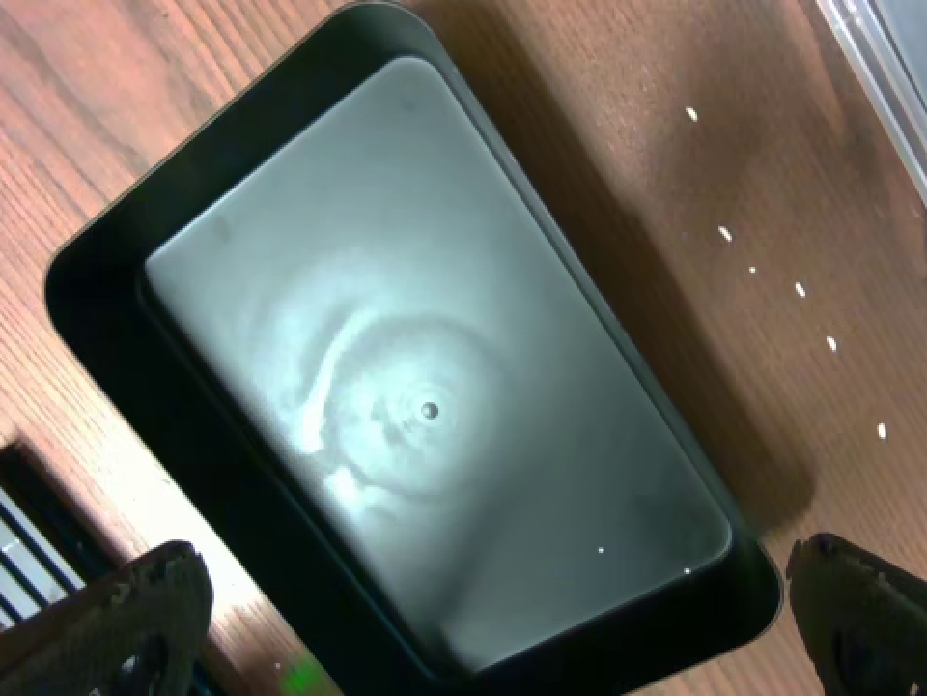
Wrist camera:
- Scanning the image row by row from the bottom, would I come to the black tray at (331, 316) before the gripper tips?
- No.
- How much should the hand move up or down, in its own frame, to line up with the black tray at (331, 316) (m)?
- Down: 0.034 m.
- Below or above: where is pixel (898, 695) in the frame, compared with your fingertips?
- Below.
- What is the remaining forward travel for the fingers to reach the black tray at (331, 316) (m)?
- 0.178 m.
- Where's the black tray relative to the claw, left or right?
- Left.
